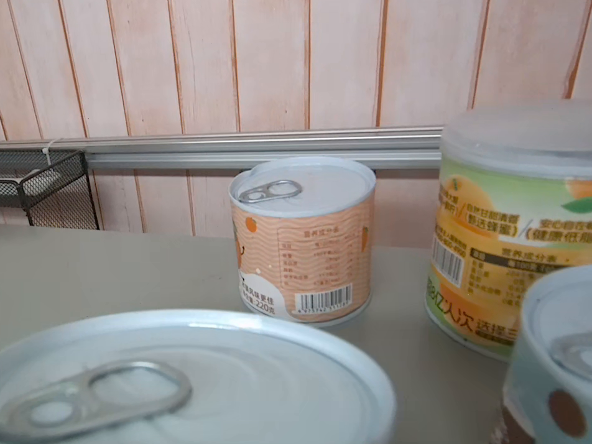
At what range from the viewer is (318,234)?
20.8cm

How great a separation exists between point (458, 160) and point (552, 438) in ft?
0.341

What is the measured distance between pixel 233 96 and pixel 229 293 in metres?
0.268

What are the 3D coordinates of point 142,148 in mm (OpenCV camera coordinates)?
(-172, -78, 443)

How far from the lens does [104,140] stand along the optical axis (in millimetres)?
468

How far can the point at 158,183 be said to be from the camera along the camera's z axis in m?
0.513

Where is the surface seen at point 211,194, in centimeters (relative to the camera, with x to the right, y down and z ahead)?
(-10.6, -3.2, 50.9)

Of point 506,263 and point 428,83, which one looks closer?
point 506,263

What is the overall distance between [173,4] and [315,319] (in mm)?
360

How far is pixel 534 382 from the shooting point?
5.09 inches

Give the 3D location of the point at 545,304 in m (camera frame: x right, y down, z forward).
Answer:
(0.067, 0.022, 0.145)

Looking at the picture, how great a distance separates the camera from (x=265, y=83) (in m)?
0.451

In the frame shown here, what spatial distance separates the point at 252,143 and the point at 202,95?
90 millimetres

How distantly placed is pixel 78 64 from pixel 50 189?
162 mm

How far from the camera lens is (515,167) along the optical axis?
18.3 cm

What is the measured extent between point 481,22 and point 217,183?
0.921ft

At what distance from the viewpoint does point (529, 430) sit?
134 mm

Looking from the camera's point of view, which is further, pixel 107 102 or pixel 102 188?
pixel 102 188

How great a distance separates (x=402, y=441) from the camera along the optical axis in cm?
17.4

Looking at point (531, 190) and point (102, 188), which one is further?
point (102, 188)

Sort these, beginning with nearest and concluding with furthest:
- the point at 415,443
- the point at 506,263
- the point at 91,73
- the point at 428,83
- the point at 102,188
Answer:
the point at 415,443
the point at 506,263
the point at 428,83
the point at 91,73
the point at 102,188

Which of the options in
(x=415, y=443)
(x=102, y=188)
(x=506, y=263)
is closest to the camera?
(x=415, y=443)

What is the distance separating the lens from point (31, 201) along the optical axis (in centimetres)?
37.1
